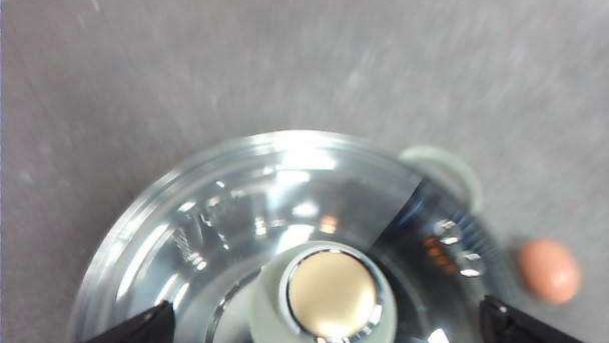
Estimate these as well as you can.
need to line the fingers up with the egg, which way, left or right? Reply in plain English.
Right, that's it.

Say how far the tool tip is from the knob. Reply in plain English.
About 6.1 centimetres straight-line.

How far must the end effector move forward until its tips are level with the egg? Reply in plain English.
That'd be 24.2 centimetres.

